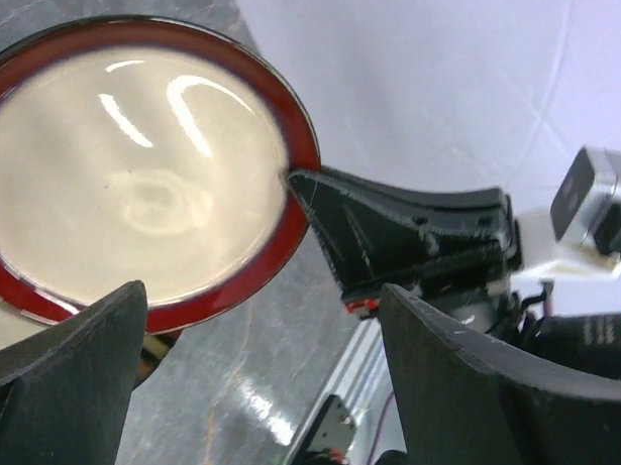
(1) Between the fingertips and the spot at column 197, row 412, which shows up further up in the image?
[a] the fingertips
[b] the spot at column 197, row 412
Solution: [a]
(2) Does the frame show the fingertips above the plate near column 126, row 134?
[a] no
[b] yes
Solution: [a]
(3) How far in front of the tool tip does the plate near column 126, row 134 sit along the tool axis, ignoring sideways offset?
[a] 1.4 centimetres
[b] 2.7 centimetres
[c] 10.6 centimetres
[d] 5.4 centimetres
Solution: [c]
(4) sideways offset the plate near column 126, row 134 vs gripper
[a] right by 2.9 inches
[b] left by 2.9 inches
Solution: [b]
